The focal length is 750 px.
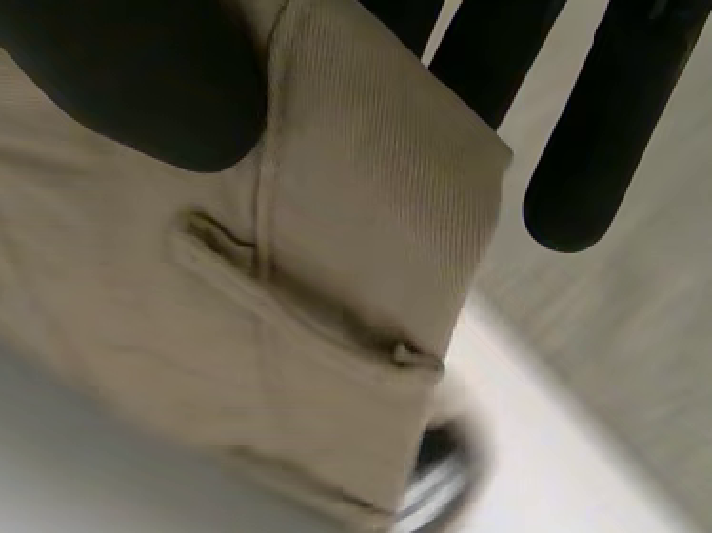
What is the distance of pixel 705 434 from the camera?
55.4 cm

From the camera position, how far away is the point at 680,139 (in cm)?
57.4

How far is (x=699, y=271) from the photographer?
0.561m

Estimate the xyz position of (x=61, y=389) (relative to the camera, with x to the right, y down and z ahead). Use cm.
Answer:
(-15.5, 6.4, 39.4)

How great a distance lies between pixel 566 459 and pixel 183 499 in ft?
0.983

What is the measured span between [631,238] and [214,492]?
1.238 feet

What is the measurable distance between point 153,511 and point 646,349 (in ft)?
1.274

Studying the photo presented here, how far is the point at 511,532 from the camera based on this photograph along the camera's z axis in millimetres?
478

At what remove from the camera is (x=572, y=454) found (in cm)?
56.9

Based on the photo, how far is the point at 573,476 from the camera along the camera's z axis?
1.803ft

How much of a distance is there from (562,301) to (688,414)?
126 mm

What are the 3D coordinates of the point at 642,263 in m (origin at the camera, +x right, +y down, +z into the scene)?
(0.222, -0.003, 0.588)

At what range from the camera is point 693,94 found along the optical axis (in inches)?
22.39

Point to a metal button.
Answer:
(436, 478)

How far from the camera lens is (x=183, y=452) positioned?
1.321 feet
